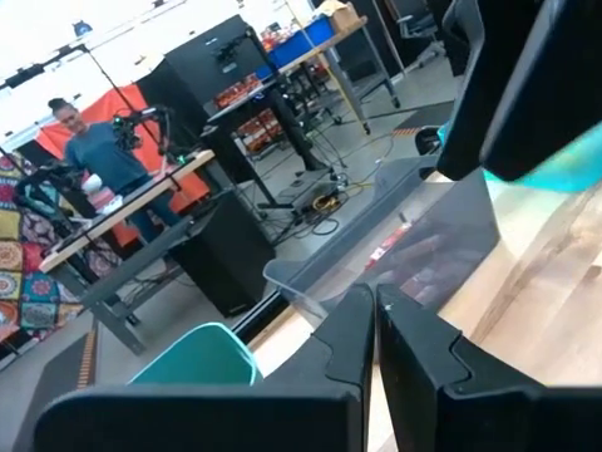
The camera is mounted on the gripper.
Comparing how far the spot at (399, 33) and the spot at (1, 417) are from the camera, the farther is the spot at (399, 33).
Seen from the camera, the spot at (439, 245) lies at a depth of 0.32 m.
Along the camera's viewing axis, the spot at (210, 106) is 3.12 m out.
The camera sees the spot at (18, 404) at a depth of 3.33 m.
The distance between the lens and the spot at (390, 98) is 4.84 m.
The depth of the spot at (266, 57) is 3.01 m.
